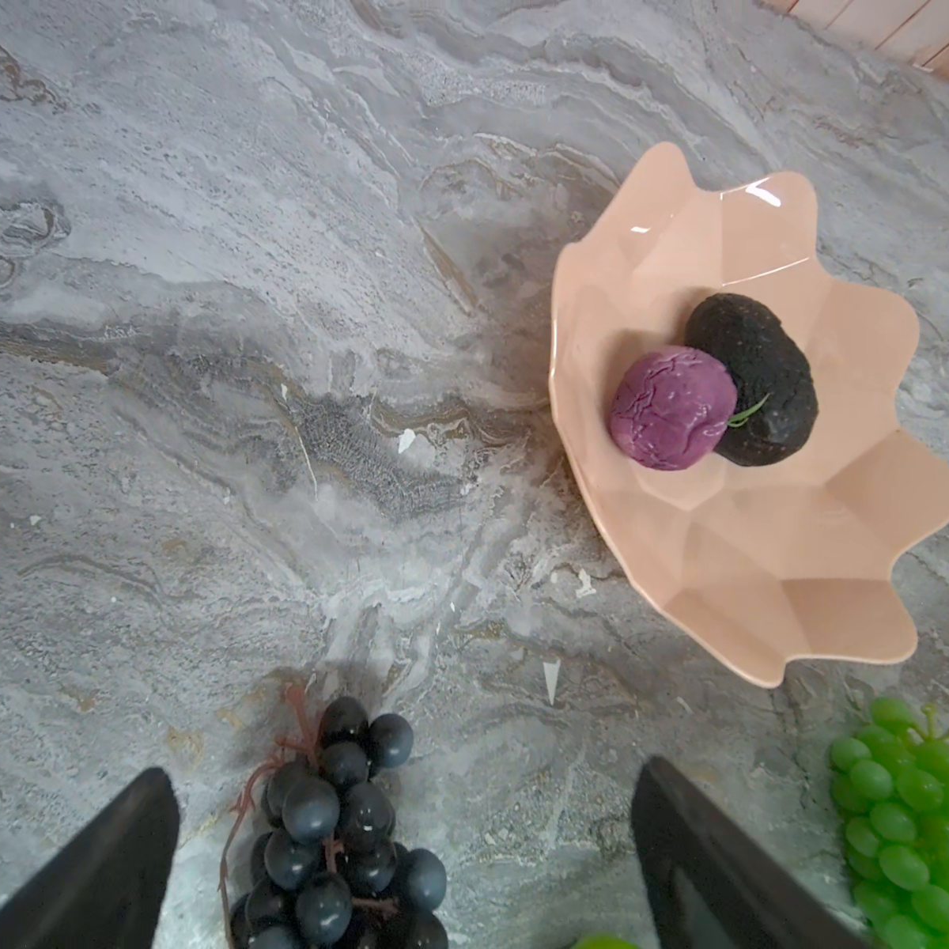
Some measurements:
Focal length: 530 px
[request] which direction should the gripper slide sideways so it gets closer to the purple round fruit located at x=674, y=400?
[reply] Right
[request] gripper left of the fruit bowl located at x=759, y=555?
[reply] Yes
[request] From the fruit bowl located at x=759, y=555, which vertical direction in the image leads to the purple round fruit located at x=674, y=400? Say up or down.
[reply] Up
